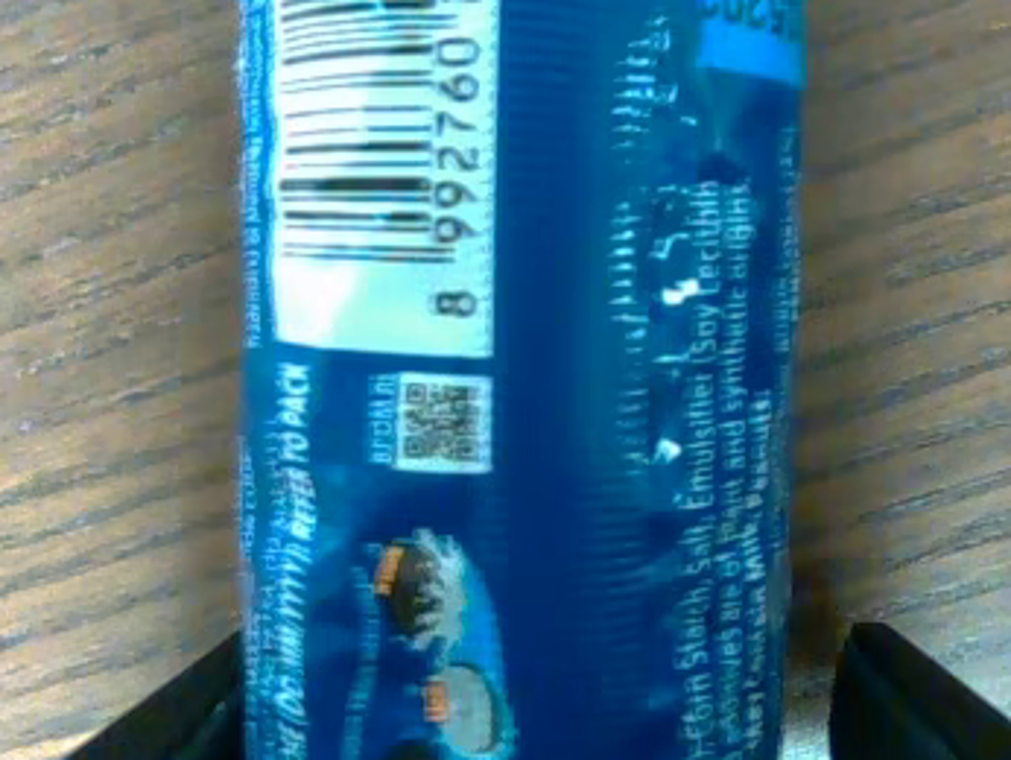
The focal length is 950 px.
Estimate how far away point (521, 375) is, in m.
0.059
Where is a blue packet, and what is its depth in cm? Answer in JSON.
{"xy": [527, 396], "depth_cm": 5.9}
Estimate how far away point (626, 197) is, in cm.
6.0
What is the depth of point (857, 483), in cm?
10.0
